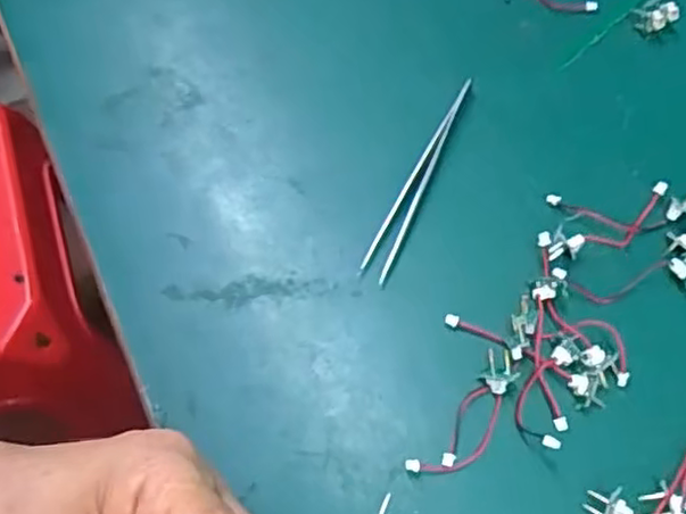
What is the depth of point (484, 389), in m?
0.28
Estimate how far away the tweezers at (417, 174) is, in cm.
32.5
